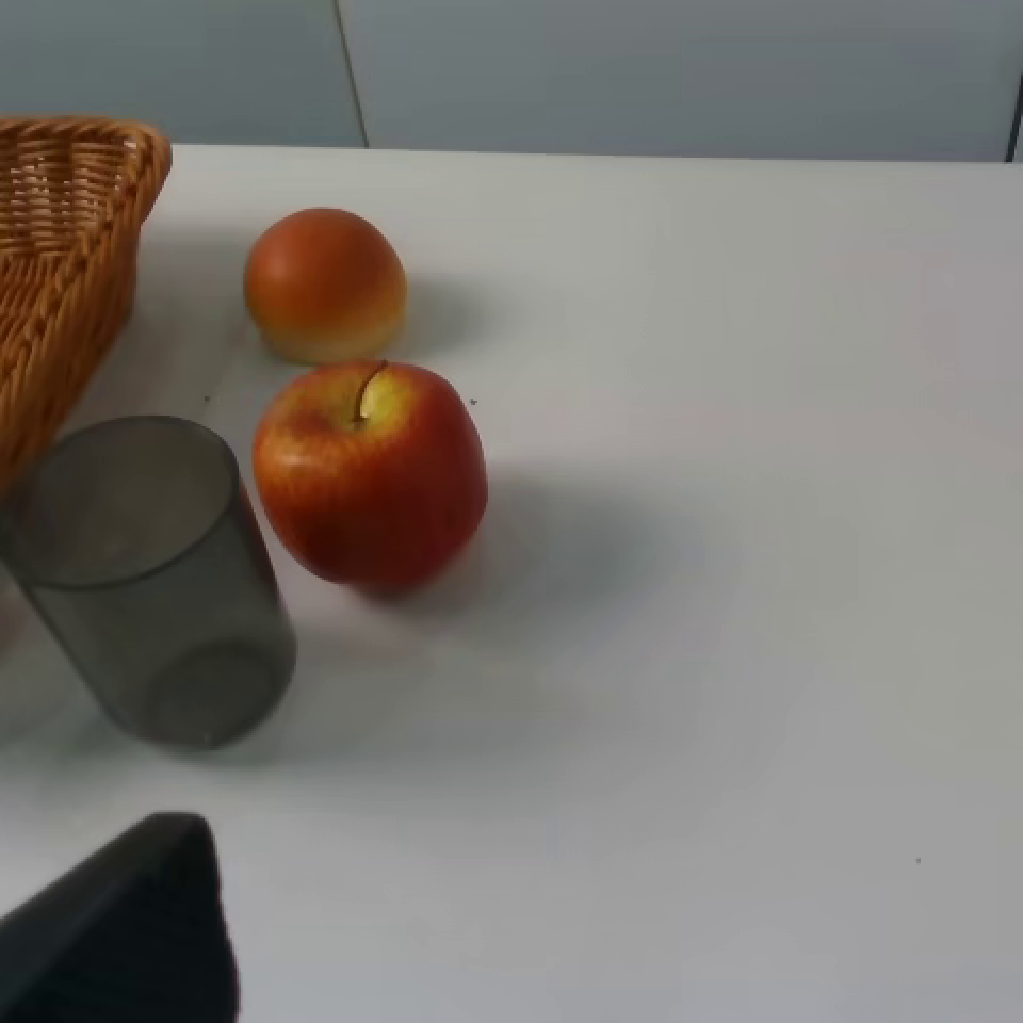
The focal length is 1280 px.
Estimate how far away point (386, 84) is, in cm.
79.6
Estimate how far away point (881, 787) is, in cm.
40.8
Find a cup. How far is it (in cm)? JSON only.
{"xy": [154, 580], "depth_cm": 35.4}
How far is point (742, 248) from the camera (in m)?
0.61
